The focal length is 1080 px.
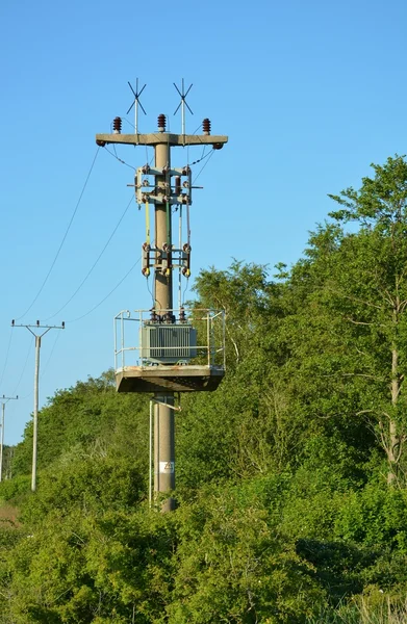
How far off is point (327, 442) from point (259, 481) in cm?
553

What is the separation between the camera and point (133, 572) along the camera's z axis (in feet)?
60.7

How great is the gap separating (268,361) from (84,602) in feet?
109

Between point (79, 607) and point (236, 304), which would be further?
point (236, 304)

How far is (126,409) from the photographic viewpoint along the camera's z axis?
7656 cm

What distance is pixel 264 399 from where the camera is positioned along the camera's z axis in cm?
4275

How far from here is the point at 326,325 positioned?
40.7 m

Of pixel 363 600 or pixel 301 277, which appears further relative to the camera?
pixel 301 277

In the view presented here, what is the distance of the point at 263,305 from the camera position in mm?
62406

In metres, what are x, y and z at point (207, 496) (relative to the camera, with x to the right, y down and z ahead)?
(0.08, 3.75, 22.02)

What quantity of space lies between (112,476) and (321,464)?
8598 mm

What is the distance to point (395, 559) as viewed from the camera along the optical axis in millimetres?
25469

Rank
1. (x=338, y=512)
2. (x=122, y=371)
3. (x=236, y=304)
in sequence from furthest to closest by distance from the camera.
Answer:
(x=236, y=304) → (x=338, y=512) → (x=122, y=371)

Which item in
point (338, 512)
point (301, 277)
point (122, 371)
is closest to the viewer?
point (122, 371)

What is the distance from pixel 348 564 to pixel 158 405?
19.8ft

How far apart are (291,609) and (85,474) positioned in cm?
2045

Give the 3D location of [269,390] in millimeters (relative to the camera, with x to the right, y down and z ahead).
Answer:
(2660, 3187, 43938)

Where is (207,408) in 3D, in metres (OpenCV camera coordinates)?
(0.17, 3.89, 43.75)

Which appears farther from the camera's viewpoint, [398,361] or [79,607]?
[398,361]

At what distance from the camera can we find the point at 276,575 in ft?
56.7

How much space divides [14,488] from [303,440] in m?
37.3

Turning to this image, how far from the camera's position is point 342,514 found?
30.7m

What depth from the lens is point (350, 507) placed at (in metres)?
30.6
